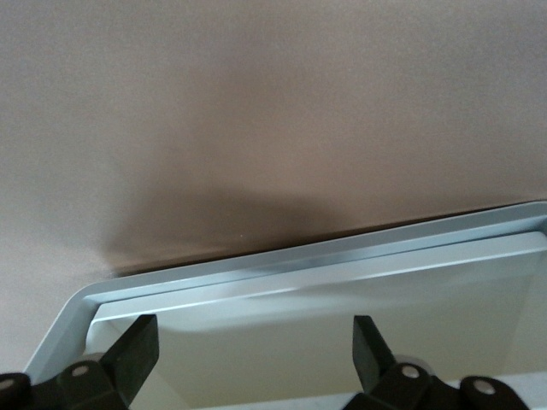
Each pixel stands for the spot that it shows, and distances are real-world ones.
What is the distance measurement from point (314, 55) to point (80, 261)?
0.19 metres

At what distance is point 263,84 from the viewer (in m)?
0.14

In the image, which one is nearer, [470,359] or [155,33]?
[155,33]

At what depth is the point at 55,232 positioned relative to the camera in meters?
0.20

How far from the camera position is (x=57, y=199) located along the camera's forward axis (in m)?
0.18

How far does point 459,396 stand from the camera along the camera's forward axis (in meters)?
0.10

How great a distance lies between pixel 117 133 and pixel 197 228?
0.07m

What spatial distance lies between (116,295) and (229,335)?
7.5 centimetres

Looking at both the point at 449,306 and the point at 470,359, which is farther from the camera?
the point at 470,359

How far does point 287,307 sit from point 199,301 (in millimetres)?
51

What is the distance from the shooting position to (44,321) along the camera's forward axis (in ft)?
0.85

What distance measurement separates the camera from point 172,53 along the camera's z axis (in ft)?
0.44

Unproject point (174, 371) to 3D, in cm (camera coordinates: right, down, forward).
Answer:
(-7.6, 12.2, 24.8)

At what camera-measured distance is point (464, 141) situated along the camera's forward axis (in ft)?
0.50

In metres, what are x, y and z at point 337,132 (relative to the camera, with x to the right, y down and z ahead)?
(0.028, -0.035, 0.153)

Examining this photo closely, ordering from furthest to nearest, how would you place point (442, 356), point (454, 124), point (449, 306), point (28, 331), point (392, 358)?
1. point (28, 331)
2. point (442, 356)
3. point (449, 306)
4. point (454, 124)
5. point (392, 358)

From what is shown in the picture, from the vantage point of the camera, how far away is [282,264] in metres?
0.18

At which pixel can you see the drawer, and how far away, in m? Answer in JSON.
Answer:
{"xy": [326, 282], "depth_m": 0.175}
